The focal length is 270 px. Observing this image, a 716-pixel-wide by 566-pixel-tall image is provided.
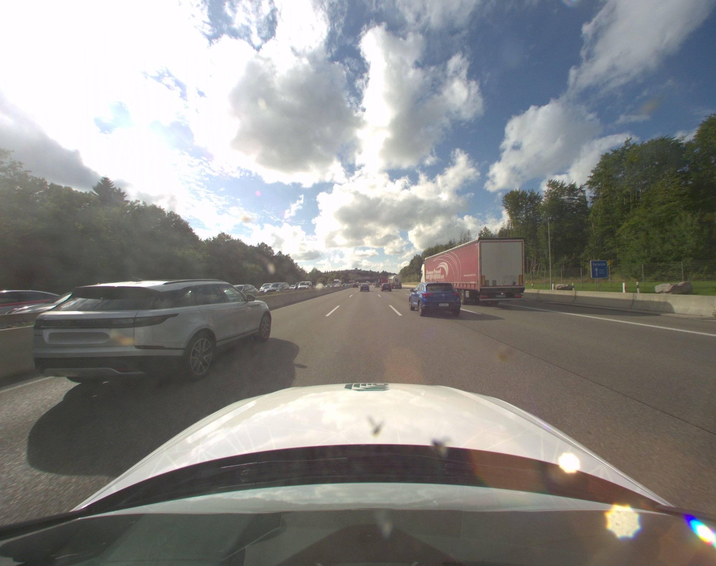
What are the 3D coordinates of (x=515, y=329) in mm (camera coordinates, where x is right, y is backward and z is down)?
(4703, -8284, 1466)

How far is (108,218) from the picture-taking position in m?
41.1

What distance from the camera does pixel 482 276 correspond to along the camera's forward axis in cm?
1451

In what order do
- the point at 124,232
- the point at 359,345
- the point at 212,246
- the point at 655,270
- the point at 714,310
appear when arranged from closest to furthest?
the point at 359,345
the point at 714,310
the point at 655,270
the point at 124,232
the point at 212,246

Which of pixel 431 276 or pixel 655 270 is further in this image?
pixel 655 270

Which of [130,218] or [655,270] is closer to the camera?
[655,270]

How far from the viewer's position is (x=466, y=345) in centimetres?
643

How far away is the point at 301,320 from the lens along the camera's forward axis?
441 inches

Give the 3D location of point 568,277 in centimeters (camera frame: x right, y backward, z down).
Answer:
(4017, -5240, -69)

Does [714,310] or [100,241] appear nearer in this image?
[714,310]

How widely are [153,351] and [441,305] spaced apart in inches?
352

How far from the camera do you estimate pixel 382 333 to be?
7.95m

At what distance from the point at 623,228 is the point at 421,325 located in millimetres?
54954

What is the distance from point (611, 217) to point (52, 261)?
91.8 metres

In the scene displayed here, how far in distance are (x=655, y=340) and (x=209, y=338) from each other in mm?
9948

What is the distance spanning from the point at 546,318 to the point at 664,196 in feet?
136

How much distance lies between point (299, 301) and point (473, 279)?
48.0ft

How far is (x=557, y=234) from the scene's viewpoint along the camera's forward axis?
206 feet

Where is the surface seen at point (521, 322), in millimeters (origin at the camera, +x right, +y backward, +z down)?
(5673, -9602, 1462)

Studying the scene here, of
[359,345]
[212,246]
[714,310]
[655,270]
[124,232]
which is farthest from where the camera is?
[212,246]

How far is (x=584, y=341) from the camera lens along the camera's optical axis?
6.49 m

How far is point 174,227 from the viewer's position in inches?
1832

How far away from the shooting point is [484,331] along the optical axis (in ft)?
26.0
